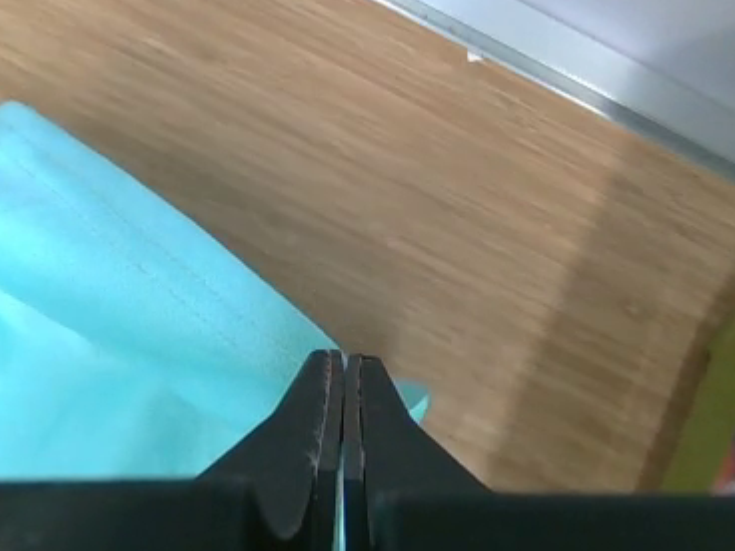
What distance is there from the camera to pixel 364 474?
0.292 ft

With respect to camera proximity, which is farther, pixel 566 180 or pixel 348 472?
pixel 566 180

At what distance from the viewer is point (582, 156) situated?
323mm

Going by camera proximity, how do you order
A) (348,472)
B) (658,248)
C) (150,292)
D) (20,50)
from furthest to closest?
(658,248), (20,50), (150,292), (348,472)

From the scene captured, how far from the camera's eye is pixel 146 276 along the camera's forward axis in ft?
0.72

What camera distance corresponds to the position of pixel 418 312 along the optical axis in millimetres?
308

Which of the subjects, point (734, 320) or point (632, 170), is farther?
point (632, 170)

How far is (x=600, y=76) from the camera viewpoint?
0.34m

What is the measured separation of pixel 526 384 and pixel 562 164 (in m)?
0.09

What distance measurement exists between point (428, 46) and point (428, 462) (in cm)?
25.5

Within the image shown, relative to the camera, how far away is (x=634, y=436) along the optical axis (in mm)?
314

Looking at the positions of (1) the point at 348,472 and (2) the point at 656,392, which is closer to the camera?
(1) the point at 348,472

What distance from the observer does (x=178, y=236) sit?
220mm

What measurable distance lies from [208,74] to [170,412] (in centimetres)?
13.1

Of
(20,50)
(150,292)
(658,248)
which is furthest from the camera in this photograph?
(658,248)

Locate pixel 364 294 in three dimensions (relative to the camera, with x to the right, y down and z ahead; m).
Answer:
(-0.001, 0.007, 0.306)

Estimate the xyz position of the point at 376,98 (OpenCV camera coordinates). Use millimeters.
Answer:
(4, -71, 314)

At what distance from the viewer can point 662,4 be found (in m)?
0.30

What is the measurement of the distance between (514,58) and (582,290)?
0.10 metres

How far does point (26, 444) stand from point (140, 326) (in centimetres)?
8.3

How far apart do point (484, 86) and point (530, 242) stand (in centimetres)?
6.6

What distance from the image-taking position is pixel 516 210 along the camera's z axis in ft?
1.04

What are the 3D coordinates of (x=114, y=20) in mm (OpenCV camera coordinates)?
(-99, -99, 303)
